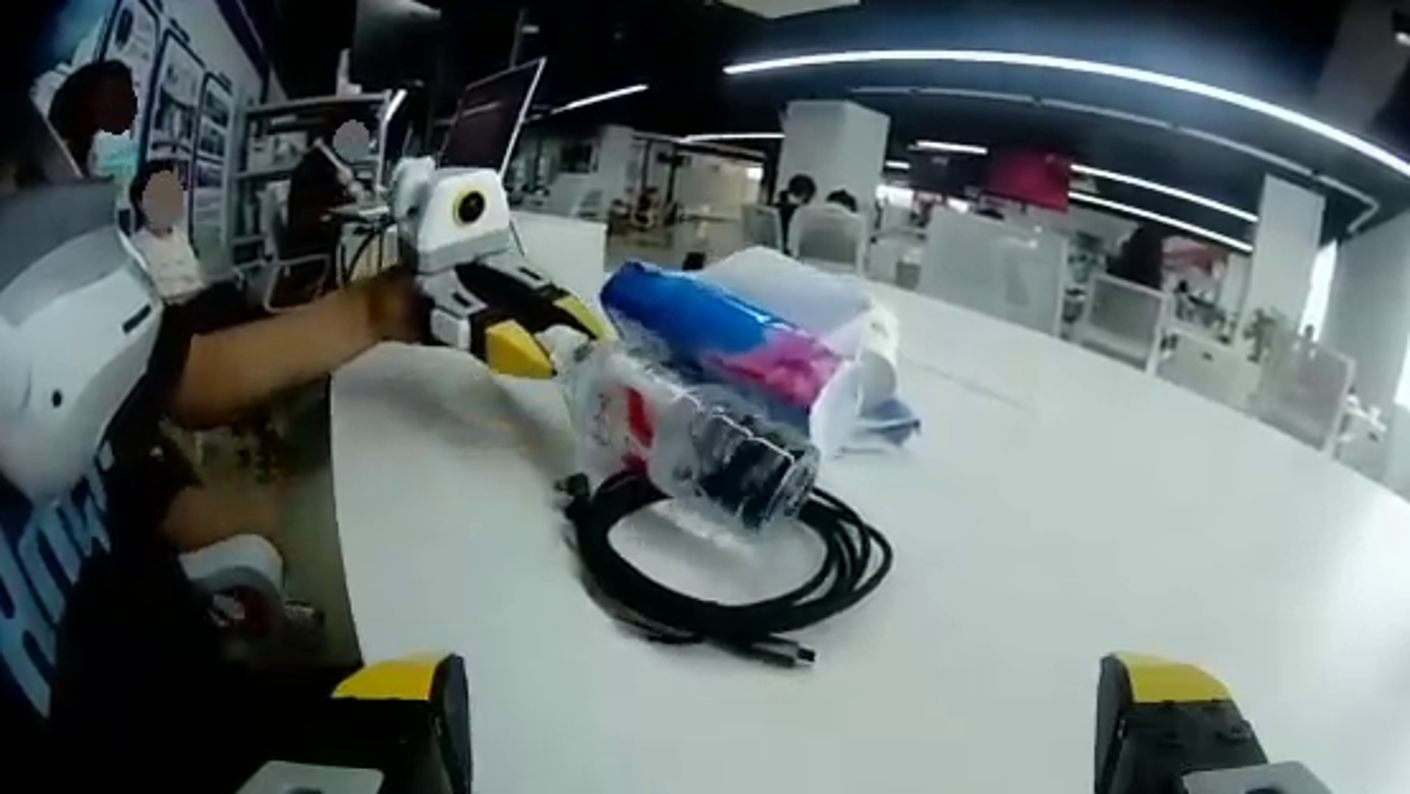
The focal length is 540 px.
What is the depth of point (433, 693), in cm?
7.8
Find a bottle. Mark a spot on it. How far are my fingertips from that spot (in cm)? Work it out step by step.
Where the fingertips would meet: at (814, 645), depth ≈ 12.8 cm
Bottle: at (736, 466), depth ≈ 23.1 cm
Forward = object depth − fingertip depth = 23.1 − 12.8 = 10.3 cm
Right of the fingertips ≈ -2.5 cm
Down from the fingertips ≈ -3.7 cm
Distance = √(forward² + right² + down²) = √(10.3² + (-2.5)² + (-3.7)²) = 11.2 cm
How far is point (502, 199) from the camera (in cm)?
32.2
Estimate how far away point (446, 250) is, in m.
0.30
